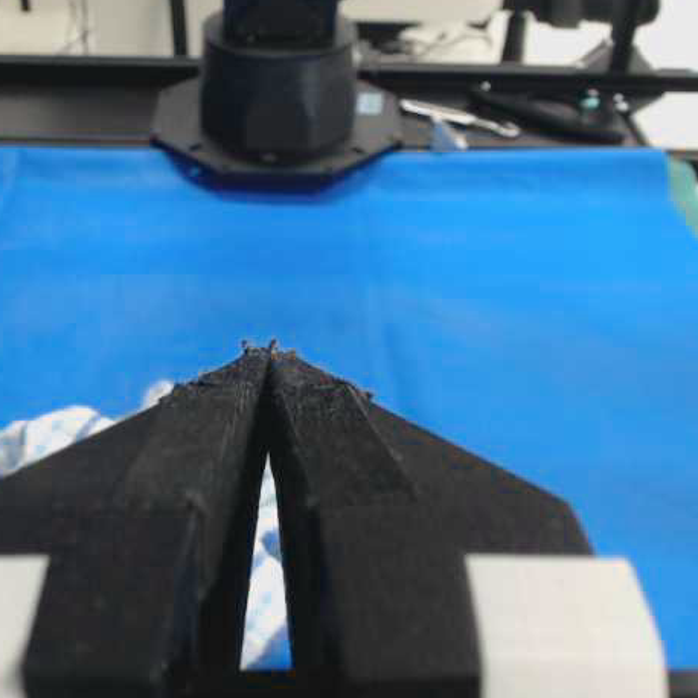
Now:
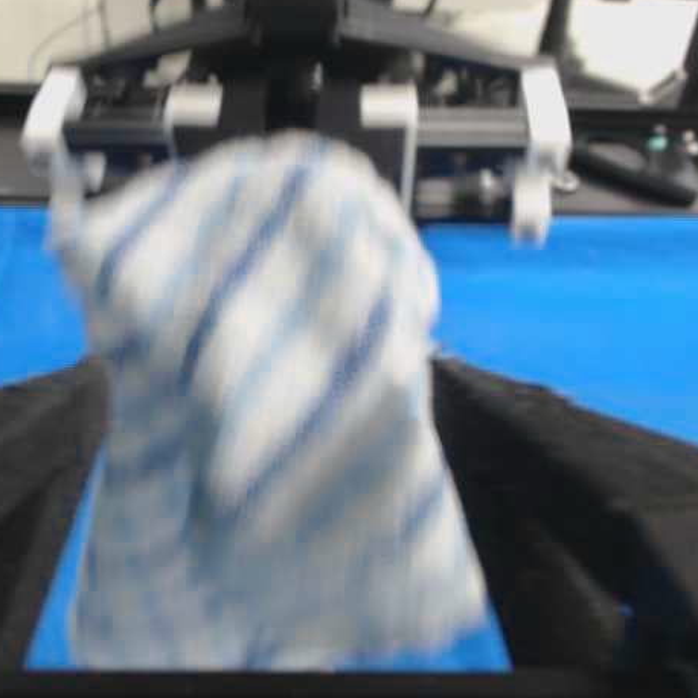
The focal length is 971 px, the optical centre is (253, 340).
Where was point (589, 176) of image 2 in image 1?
[528, 125]
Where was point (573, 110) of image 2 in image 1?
[514, 74]
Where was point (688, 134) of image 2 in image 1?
[617, 96]
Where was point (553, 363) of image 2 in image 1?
[493, 259]
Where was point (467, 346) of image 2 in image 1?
[417, 247]
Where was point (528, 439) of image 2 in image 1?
on the gripper
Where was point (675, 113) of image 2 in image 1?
[605, 77]
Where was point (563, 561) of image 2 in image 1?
on the gripper
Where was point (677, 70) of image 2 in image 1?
[606, 39]
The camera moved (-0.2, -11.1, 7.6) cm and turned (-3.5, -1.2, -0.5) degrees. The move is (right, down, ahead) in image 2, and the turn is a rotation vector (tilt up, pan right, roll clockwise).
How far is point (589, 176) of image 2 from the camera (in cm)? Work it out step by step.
Match in image 1: (528, 125)
Lens distortion: small
With the camera's turn undone = (528, 125) rotated by (3.5, 1.2, 0.5) degrees = (557, 63)
Disparity in y = 63 - 176 = -113 px
Pixels from centre = 63 - 340 = -277 px
Depth = (focal length · move down - pixels from centre · move ahead) / disparity = (971 · (-11.1) - (-277) · 7.6) / (-113) = (-10778.1 - (-2105.2)) / (-113) = -8672.9 / (-113) = 76.8 cm
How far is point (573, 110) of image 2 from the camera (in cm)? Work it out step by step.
Match in image 1: (514, 74)
Lens distortion: small
With the camera's turn undone = (514, 74) rotated by (3.5, 1.2, 0.5) degrees = (544, 10)
Disparity in y = 10 - 110 = -100 px
Pixels from centre = 10 - 340 = -330 px
Depth = (focal length · move down - pixels from centre · move ahead) / disparity = (971 · (-11.1) - (-330) · 7.6) / (-100) = (-10778.1 - (-2508)) / (-100) = -8270.1 / (-100) = 82.7 cm
